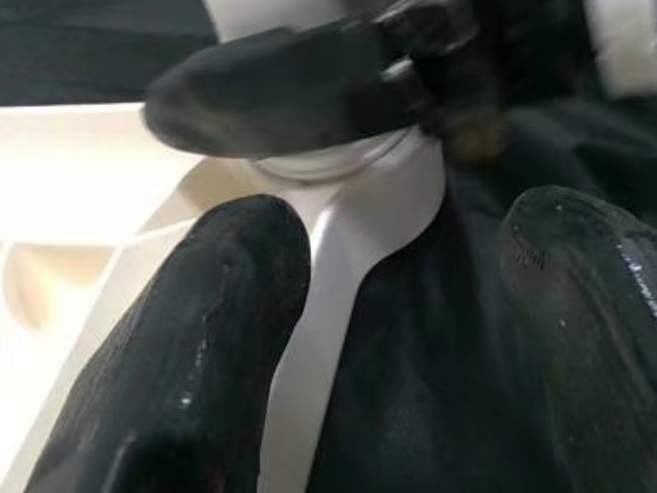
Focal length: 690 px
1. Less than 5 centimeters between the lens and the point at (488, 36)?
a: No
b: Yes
a
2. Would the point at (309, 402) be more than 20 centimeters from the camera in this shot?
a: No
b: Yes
a
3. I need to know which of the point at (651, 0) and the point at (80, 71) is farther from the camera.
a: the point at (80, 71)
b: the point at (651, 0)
a
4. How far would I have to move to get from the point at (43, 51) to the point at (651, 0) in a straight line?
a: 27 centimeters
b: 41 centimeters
a
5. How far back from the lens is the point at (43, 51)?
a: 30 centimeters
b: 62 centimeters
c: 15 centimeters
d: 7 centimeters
a
